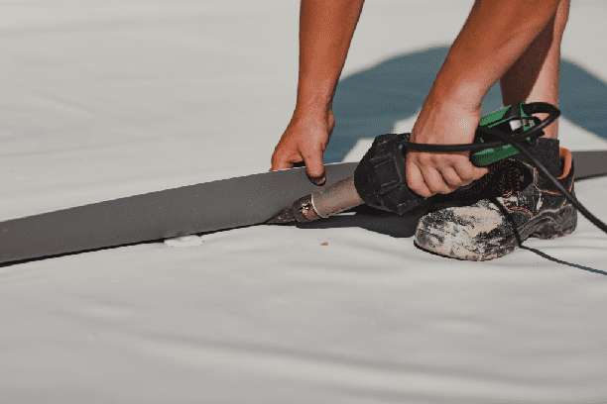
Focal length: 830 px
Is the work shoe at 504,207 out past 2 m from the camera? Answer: no
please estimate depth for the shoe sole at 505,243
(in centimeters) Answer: about 106.7 cm
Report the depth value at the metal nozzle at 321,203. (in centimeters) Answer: about 110.8 cm
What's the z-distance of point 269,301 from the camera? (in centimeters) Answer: about 95.9 cm
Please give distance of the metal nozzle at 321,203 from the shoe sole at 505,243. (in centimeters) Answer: about 24.5 cm
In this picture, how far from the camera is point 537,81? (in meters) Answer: about 1.200 m
